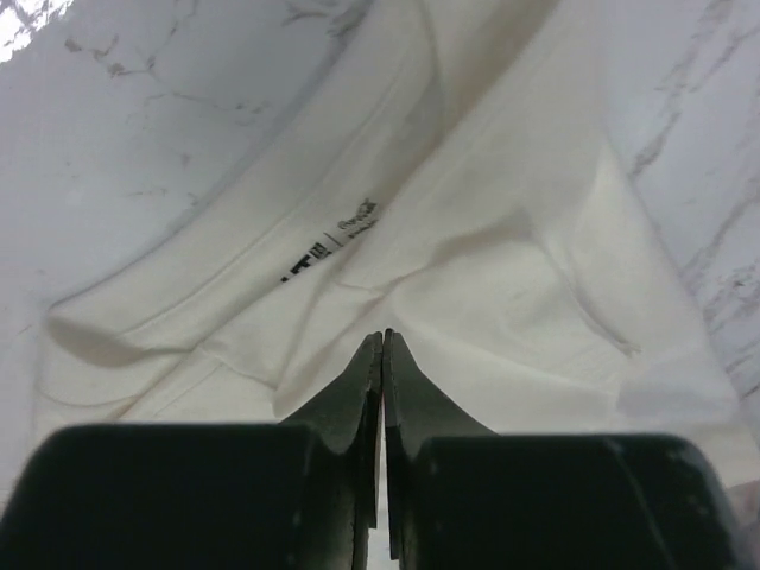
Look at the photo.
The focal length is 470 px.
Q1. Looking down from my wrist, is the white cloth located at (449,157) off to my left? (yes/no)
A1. no

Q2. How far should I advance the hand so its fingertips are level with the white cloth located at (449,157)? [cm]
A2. 5.5cm.

